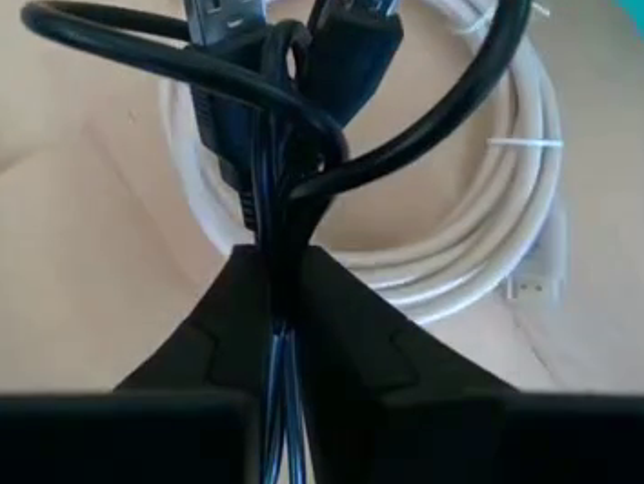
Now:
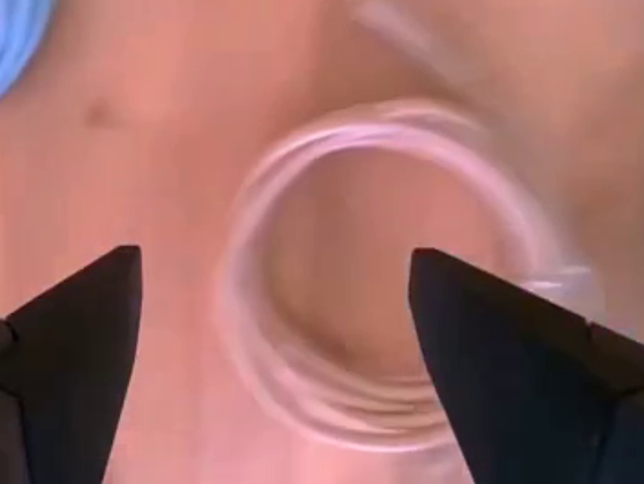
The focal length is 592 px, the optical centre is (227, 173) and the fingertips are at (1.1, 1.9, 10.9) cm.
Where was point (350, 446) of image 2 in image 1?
[439, 315]
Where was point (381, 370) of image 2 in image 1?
[426, 228]
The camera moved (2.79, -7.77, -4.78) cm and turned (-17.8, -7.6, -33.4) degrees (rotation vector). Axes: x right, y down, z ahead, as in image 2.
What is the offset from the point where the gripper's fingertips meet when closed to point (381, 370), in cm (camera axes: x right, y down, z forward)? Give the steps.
Match in image 1: (426, 228)
Lens distortion: small
Without the rotation = (426, 228) rotated by (17.8, 7.6, 33.4) degrees = (497, 180)
Shift in y = 180 − 370 = -190 px
Pixels from centre = 180 − 173 = 7 px
Depth = (focal length × move down − pixels from centre × move ahead) / shift = (592 × (-7.77) − 7 × (-4.78)) / (-190) = (-4599.84 − (-33.46)) / (-190) = -4566.38 / (-190) = 24.0 cm
Right of the camera = (x − centre x) × depth / focal length = (381 − 227) × 24.0 / 592 = 6.2 cm
Down from the camera = (y − centre y) × depth / focal length = (370 − 173) × 24.0 / 592 = 8.0 cm
Offset = (right, down, depth) − fingertips = (6.2, 8.0, 24.0) − (1.1, 1.9, 10.9) = (5.1, 6.1, 13.1) cm
If I closed now, would that point be between the fingertips? no
